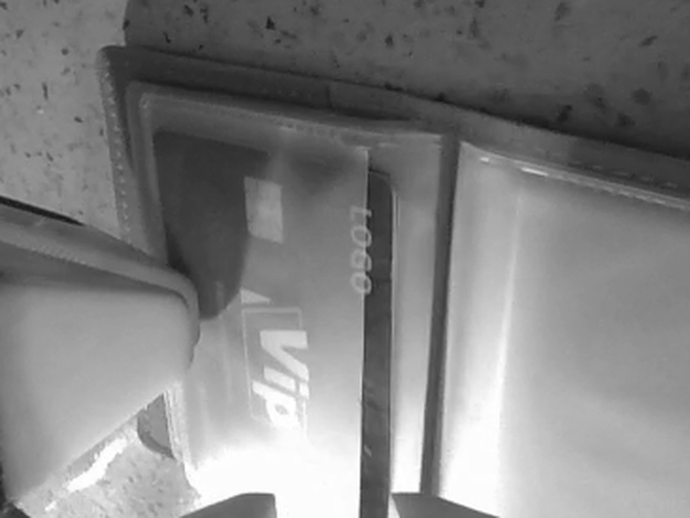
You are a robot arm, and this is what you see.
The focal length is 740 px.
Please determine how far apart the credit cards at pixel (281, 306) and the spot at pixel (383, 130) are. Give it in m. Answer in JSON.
{"answer_m": 0.040}
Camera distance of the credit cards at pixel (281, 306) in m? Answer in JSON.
{"answer_m": 0.134}
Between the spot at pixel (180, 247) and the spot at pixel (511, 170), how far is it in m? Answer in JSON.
{"answer_m": 0.070}
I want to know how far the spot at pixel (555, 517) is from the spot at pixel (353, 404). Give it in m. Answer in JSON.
{"answer_m": 0.038}
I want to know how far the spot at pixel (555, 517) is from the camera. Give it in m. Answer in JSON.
{"answer_m": 0.117}
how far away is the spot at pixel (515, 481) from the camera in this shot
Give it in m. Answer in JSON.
{"answer_m": 0.119}
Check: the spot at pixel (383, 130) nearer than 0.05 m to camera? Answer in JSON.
{"answer": false}
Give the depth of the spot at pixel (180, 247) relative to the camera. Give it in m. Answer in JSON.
{"answer_m": 0.145}
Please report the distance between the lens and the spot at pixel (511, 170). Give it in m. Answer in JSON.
{"answer_m": 0.104}
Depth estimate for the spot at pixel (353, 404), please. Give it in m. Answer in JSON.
{"answer_m": 0.131}
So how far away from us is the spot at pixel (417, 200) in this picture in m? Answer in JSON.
{"answer_m": 0.107}
